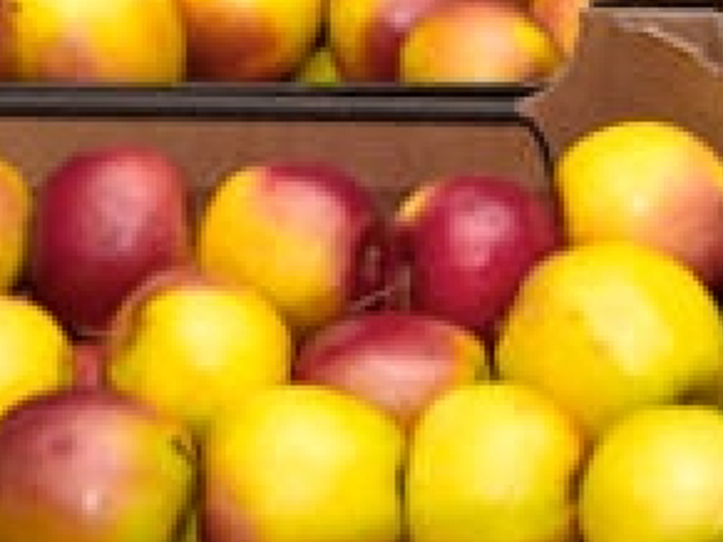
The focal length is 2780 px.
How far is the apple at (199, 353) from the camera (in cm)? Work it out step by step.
Endpoints: (104, 353), (292, 353)
True span ≈ 9.9 cm
Span in pixels = 292 − 104 = 188 px
Distance = focal length × true span / span in pixels = 2780 × 9.9 / 188 = 146.4 cm
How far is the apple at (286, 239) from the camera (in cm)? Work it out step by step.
Endpoints: (193, 246), (377, 246)
True span ≈ 10.2 cm
Span in pixels = 377 − 193 = 184 px
Distance = focal length × true span / span in pixels = 2780 × 10.2 / 184 = 154.1 cm
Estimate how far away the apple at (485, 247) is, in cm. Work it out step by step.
Endpoints: (393, 242), (558, 242)
True span ≈ 9.2 cm
Span in pixels = 558 − 393 = 165 px
Distance = focal length × true span / span in pixels = 2780 × 9.2 / 165 = 155.0 cm
